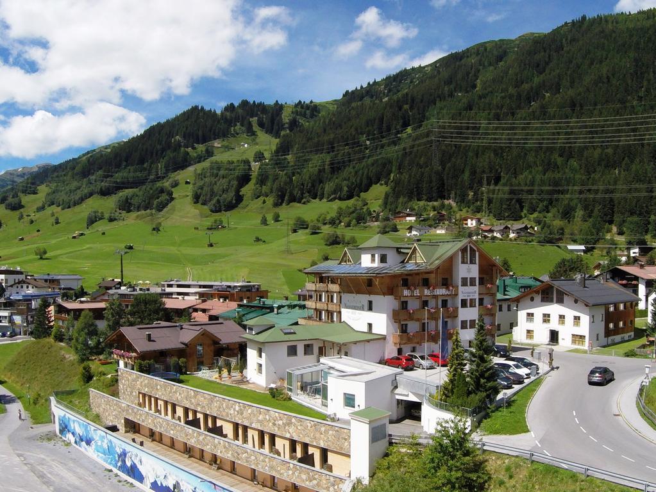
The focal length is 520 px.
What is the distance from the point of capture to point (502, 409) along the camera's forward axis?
33625mm

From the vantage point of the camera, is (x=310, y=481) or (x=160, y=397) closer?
(x=310, y=481)

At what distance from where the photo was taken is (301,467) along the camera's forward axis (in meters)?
33.9

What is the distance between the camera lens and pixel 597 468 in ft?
80.4

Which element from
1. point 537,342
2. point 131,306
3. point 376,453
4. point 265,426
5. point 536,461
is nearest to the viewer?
point 536,461

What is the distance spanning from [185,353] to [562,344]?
4209 cm

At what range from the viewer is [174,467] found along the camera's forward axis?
128 feet

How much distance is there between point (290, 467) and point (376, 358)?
16.7 metres

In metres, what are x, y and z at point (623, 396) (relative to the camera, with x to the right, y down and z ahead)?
(20.22, 10.29, 35.84)

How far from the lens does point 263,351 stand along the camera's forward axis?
4656 cm

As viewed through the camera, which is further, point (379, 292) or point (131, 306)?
point (131, 306)

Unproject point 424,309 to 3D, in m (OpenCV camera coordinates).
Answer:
(9.40, 6.20, 50.88)

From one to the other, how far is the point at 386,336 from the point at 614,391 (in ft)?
63.3

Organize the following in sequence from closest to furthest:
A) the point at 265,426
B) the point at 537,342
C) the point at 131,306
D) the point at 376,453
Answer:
the point at 376,453 → the point at 265,426 → the point at 537,342 → the point at 131,306

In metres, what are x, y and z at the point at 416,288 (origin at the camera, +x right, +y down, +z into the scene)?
(8.51, 4.10, 50.38)

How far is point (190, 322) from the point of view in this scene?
2670 inches

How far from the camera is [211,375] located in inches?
2093

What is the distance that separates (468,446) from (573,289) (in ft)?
126

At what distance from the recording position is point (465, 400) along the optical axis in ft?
105

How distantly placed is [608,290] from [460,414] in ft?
134

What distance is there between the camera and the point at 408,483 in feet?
87.1

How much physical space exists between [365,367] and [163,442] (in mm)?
21140

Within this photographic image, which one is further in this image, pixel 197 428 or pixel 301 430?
pixel 197 428
